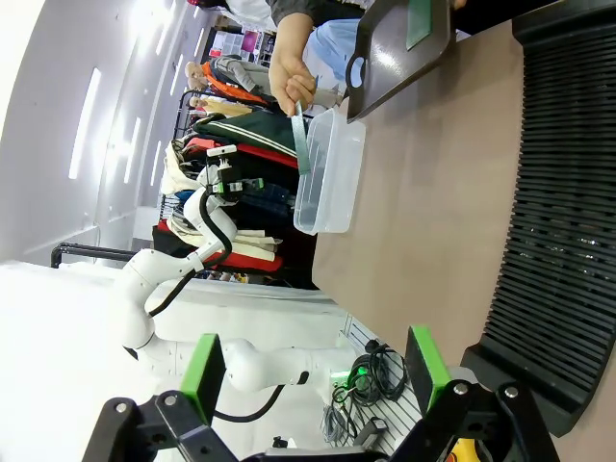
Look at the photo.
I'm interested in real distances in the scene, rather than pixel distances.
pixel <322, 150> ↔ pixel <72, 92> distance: 211 cm
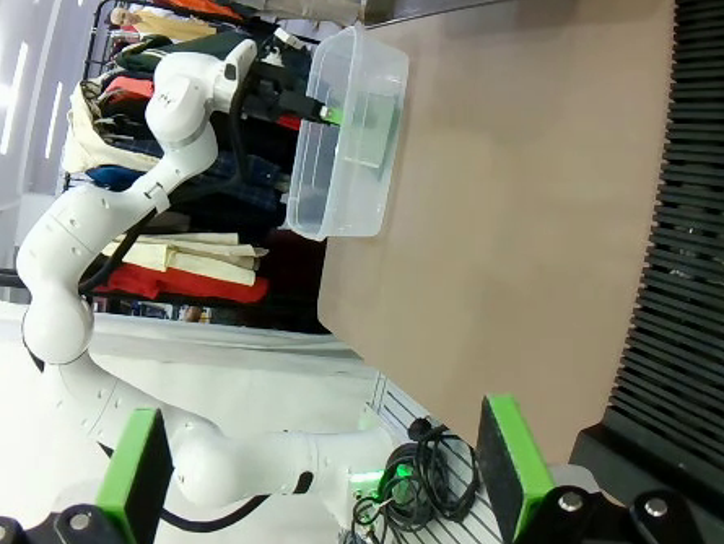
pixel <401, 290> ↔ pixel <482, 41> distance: 36 cm
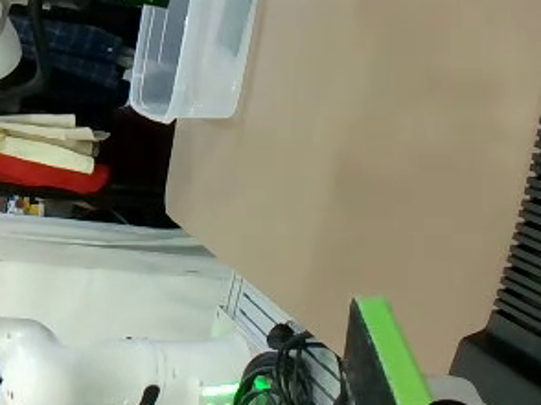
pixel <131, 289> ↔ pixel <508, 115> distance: 122 cm
